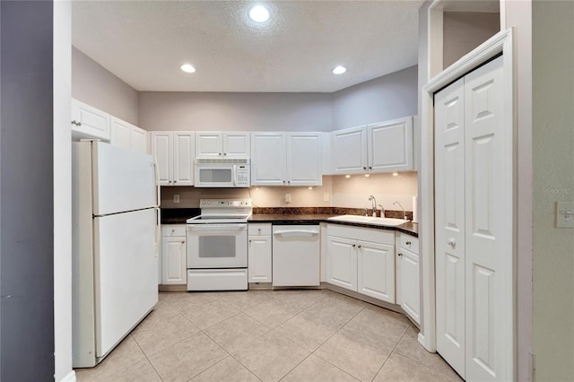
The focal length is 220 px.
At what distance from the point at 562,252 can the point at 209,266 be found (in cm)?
283

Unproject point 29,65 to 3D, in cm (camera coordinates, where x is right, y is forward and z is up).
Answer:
(-150, 127, 73)

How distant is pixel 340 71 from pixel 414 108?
98cm

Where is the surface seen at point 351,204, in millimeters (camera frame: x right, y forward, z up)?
(914, 3117, -185)

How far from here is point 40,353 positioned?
4.20ft

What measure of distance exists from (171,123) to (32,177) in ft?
7.18

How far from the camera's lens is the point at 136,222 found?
193 cm

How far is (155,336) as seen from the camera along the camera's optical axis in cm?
185

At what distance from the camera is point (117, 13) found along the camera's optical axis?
5.68 ft

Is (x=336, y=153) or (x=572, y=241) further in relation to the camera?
(x=336, y=153)

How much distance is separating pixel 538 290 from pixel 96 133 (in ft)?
11.3

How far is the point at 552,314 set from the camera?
1.00 m

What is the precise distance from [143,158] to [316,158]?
2.00 metres

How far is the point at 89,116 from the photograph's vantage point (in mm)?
2102

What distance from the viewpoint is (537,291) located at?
3.30 feet

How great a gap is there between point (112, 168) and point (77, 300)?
0.98 metres

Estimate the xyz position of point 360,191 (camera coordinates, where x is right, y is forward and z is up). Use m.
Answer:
(1.01, 3.03, -0.01)

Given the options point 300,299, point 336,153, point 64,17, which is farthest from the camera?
point 336,153

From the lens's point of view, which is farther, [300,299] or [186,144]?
[186,144]

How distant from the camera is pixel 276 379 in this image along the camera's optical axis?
1416 mm

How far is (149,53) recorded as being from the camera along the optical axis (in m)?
2.27

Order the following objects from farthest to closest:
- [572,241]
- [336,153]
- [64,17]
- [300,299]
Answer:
1. [336,153]
2. [300,299]
3. [64,17]
4. [572,241]

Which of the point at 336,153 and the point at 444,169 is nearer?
the point at 444,169
